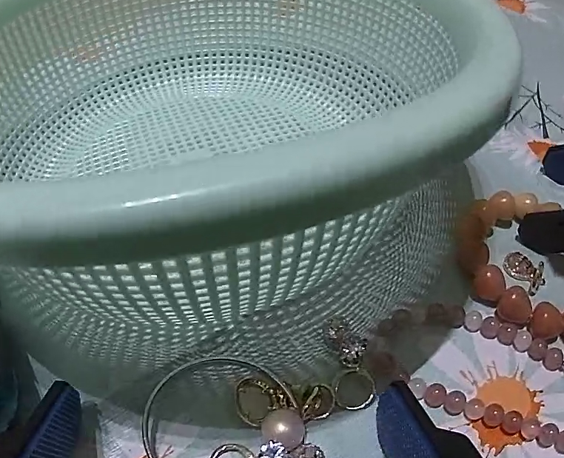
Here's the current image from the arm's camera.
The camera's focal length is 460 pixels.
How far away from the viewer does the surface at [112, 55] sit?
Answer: 203 millimeters
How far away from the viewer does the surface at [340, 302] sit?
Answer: 136 millimeters
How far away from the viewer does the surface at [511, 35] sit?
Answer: 100 millimeters
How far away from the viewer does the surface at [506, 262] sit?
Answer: 144 millimeters
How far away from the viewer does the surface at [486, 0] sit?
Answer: 116 millimeters
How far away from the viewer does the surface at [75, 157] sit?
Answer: 181 millimeters
